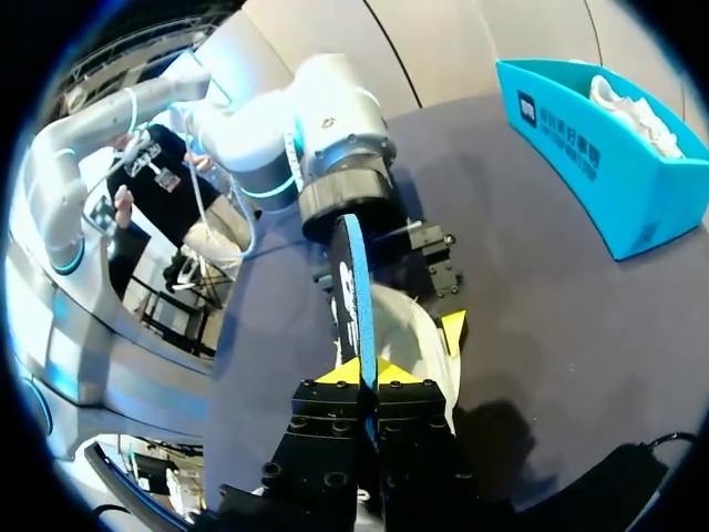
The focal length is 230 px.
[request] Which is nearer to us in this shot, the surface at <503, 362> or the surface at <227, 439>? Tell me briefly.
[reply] I'd say the surface at <503, 362>.
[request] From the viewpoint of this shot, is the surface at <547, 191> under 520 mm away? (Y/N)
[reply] Y
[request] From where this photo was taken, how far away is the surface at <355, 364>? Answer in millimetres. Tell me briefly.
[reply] It's roughly 104 mm from the lens.
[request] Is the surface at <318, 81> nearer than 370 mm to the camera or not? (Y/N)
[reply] Y
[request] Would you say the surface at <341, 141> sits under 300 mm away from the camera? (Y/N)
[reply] Y
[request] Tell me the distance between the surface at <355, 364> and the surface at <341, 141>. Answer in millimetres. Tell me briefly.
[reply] Close to 185 mm.
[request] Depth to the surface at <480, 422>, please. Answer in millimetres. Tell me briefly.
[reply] I'd say 156 mm.
